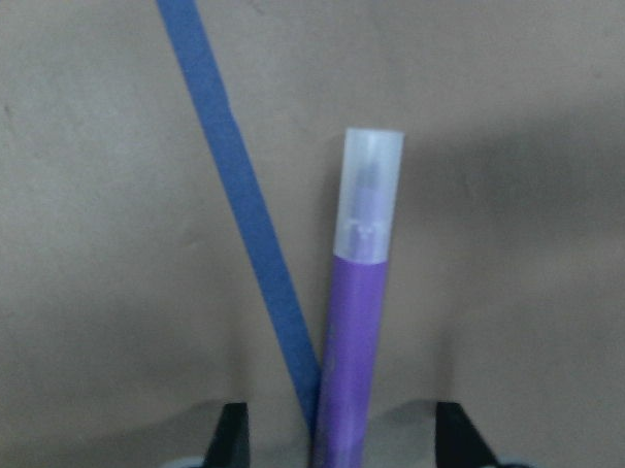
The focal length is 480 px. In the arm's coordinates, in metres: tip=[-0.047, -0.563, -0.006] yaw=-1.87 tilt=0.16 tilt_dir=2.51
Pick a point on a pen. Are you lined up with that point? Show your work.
Pen: pixel (371, 157)
Spot straight below the gripper: (345, 420)
Error right in the image ~ 0.005 m
Error up in the image ~ 0.087 m
Image right, in the arm's axes = (cos(yaw), sin(yaw)) = (cos(-1.87), sin(-1.87)) = (-0.295, -0.956)
Image up, in the arm's axes = (-sin(yaw), cos(yaw)) = (0.956, -0.295)
Move = error right * image right + error up * image up = 0.005 * (-0.295, -0.956) + 0.087 * (0.956, -0.295) = (0.082, -0.030) m
Target = tip + move = (-0.047, -0.563) + (0.082, -0.030) = (0.035, -0.593) m
Length of the move = sqrt(0.082**2 + (-0.030)**2) = 0.087 m
Lined up (within 0.02 m)? 0.087 >= 0.02, so no
